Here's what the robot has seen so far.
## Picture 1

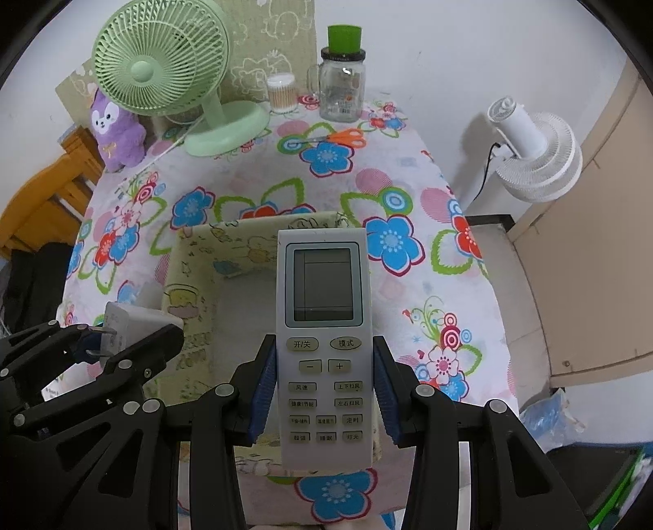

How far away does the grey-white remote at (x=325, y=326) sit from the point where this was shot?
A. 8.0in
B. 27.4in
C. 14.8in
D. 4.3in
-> D
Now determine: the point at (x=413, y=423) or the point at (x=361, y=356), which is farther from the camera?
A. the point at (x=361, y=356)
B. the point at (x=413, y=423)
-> A
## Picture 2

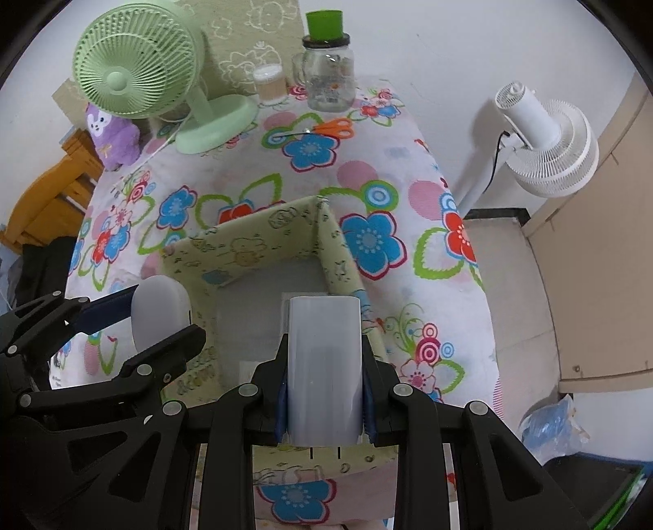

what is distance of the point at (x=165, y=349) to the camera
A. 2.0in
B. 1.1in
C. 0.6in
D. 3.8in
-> D
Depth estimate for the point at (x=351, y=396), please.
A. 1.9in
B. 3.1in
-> B
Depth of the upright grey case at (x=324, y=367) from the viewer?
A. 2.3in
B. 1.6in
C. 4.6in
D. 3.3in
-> D
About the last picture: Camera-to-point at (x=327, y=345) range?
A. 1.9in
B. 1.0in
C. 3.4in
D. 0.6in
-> C
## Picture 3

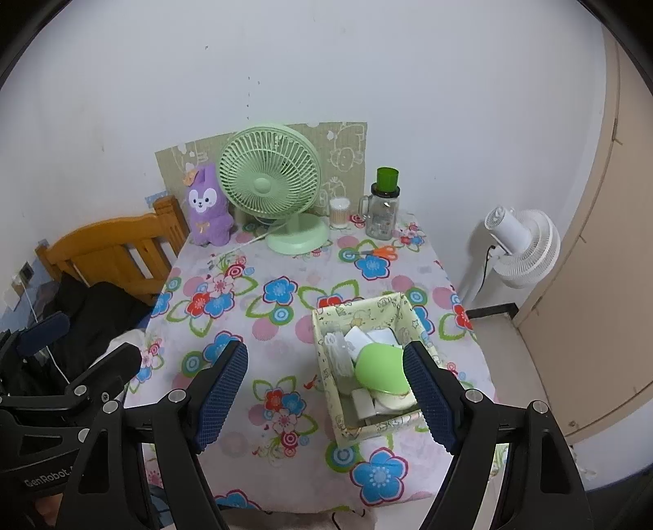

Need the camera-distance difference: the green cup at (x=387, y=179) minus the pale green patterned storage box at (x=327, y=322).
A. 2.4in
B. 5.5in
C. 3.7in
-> B
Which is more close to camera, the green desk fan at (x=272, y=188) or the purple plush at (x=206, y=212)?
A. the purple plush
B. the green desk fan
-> B
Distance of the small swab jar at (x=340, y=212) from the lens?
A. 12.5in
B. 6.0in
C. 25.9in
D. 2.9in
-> C
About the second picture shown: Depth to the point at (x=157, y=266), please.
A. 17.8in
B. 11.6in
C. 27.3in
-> B
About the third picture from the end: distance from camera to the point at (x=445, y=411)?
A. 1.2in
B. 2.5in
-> B
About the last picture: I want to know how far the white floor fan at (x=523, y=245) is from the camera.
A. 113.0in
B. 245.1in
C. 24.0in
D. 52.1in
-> C
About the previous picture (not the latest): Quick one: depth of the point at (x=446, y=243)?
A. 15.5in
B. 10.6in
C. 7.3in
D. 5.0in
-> B
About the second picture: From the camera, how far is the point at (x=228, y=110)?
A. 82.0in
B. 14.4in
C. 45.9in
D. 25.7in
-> B
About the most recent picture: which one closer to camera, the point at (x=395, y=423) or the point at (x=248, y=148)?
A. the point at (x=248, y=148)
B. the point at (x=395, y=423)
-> B
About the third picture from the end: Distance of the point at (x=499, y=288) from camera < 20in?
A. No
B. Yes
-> A
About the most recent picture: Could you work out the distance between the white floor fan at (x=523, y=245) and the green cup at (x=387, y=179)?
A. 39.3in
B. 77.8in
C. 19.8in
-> C
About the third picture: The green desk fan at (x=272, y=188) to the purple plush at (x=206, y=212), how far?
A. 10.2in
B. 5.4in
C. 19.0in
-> A
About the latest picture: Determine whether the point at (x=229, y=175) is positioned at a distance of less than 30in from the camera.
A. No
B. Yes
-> B
